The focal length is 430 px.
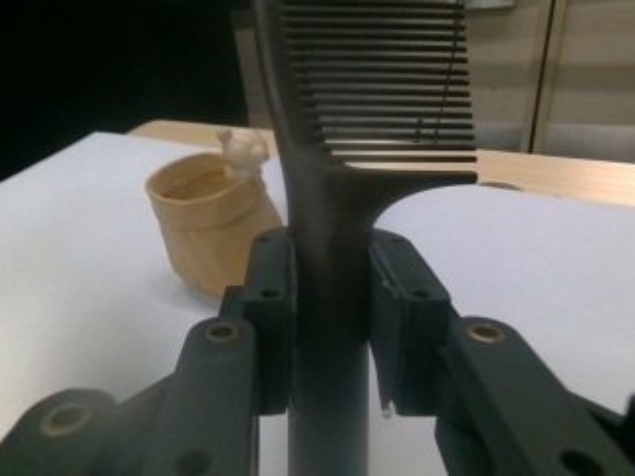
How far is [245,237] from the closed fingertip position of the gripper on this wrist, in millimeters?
155

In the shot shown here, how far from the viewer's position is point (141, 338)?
267mm

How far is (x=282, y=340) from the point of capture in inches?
3.00

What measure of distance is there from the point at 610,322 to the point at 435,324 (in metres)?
0.206

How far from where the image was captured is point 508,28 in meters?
1.257

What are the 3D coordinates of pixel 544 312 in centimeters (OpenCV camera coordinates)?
(12.4, 4.1, 24.3)

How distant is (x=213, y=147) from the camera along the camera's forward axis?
54.2 cm

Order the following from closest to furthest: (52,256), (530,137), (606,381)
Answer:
(606,381)
(52,256)
(530,137)

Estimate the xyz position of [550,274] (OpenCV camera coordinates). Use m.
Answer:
(0.138, 0.022, 0.265)

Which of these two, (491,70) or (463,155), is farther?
(491,70)

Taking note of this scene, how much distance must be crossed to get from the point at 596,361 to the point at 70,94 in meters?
1.503

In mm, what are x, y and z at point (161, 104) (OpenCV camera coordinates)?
(-563, -483, 1515)

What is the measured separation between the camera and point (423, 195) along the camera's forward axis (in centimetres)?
35.4

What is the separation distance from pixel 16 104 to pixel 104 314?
121.6 centimetres

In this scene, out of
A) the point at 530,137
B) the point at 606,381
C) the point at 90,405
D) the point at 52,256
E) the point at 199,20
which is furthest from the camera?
the point at 530,137

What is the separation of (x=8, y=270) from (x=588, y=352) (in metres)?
0.420

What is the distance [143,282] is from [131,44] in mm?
1393

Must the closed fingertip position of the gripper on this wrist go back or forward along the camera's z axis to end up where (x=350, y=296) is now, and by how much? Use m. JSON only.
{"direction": "back", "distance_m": 0.023}

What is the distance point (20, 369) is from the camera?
0.258 m

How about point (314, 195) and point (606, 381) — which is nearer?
point (314, 195)

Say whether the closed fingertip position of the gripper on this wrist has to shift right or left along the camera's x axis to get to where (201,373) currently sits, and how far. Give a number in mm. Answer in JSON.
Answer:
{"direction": "left", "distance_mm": 18}

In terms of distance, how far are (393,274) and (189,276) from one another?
0.224m

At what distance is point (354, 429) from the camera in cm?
8.8

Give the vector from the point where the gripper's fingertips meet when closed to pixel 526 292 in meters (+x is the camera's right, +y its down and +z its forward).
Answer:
(0.119, 0.023, 0.144)

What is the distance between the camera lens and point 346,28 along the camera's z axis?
0.274 ft

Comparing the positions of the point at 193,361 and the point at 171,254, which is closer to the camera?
the point at 193,361

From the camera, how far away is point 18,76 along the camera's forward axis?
116.1cm
